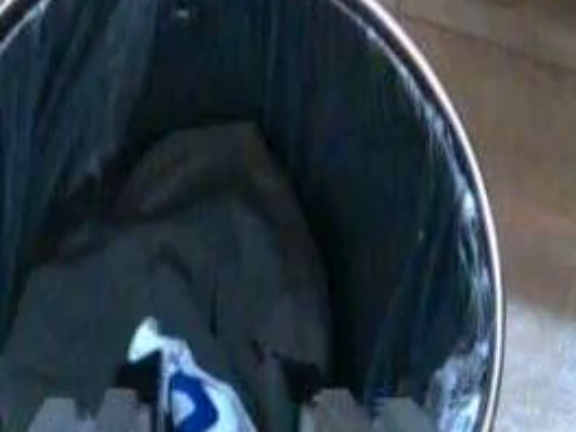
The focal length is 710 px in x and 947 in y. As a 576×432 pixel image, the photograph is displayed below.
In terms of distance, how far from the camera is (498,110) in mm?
669

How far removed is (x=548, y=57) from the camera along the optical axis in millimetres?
697

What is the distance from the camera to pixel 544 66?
2.275 feet

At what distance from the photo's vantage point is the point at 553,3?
71.5 cm

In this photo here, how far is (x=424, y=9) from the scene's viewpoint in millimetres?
679

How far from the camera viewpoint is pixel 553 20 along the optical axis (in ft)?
2.329

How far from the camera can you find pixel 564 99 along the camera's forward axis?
689 mm

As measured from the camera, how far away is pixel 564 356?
0.620 metres
